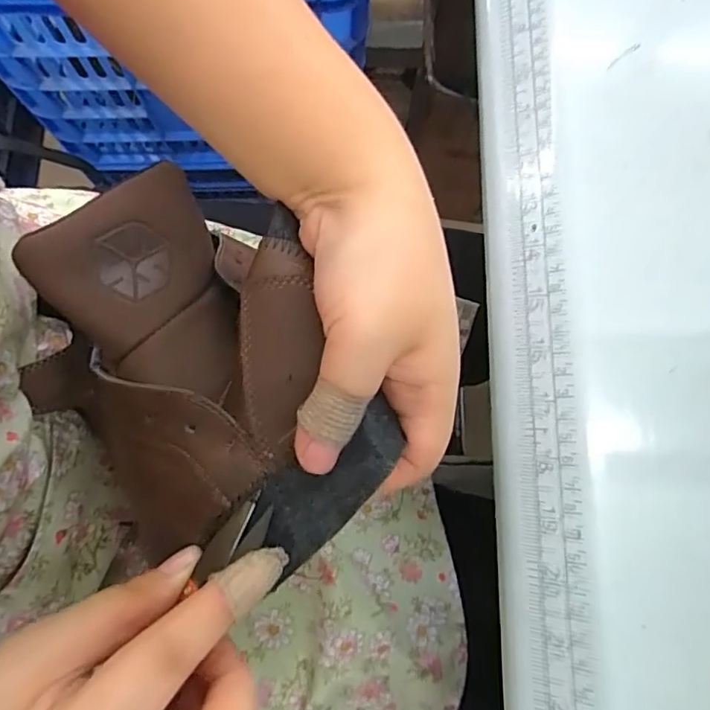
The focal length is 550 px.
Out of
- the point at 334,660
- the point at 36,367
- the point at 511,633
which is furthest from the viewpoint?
the point at 334,660

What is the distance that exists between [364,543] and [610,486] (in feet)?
0.644

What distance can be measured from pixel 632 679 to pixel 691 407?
0.116 meters

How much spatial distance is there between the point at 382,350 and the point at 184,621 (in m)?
0.107

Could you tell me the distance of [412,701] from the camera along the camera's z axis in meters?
0.373

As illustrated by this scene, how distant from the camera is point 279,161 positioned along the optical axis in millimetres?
209

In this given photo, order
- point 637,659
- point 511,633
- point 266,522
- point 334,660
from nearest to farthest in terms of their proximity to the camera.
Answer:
point 266,522 → point 637,659 → point 511,633 → point 334,660

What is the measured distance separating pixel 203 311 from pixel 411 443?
11.8 cm

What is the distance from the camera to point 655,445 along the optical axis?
254 mm

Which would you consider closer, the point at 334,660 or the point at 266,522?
the point at 266,522

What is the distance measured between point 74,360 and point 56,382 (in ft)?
0.048

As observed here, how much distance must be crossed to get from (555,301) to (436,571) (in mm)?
229

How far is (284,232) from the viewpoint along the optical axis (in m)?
0.224

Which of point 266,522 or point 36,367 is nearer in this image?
point 266,522

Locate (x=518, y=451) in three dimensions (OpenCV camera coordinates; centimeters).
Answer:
(7.8, 4.4, 27.0)

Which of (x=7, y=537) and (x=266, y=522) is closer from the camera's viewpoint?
(x=266, y=522)

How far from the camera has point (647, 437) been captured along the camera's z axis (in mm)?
254

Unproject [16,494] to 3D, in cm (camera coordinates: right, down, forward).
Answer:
(-16.1, 6.5, 26.8)

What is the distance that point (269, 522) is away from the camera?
0.216 m

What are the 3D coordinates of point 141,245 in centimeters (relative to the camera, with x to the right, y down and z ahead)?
(-9.6, -5.0, 24.3)

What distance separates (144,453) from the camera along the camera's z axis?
241 mm

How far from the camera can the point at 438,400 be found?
0.213 meters

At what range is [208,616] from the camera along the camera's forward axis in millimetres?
188
